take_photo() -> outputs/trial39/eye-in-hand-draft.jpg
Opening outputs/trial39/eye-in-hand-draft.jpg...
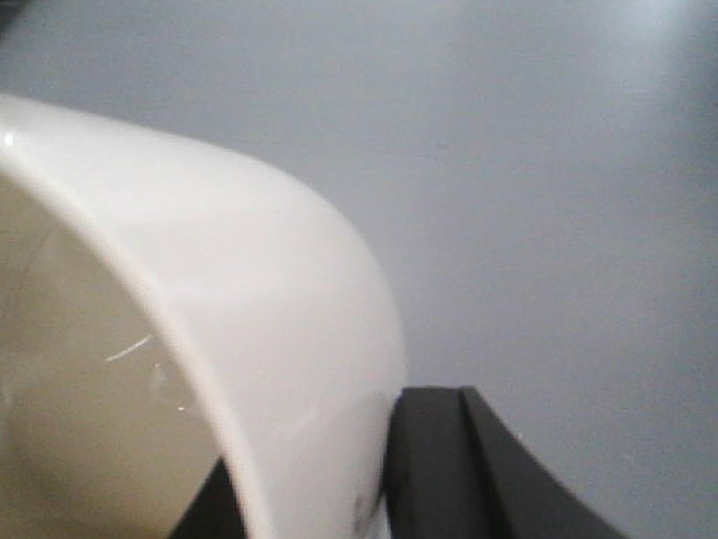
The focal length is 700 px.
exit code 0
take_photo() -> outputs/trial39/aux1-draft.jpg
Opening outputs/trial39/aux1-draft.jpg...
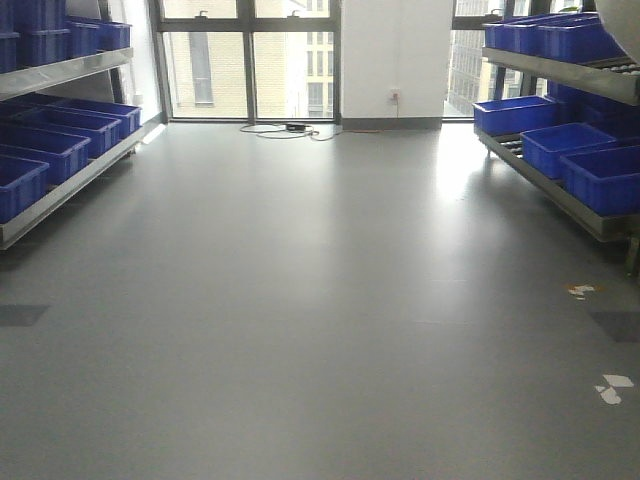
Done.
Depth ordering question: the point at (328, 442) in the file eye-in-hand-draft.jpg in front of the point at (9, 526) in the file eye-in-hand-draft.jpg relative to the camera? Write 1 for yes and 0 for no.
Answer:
1
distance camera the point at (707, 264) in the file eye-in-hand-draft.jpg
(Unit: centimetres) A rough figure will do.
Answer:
138cm.
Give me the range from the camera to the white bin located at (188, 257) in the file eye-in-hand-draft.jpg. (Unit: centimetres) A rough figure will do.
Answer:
8cm.
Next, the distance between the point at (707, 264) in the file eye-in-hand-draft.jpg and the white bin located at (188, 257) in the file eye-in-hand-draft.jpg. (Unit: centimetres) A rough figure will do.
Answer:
147cm.
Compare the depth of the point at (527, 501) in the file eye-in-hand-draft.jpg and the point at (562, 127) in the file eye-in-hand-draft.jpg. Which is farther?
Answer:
The point at (562, 127) in the file eye-in-hand-draft.jpg.
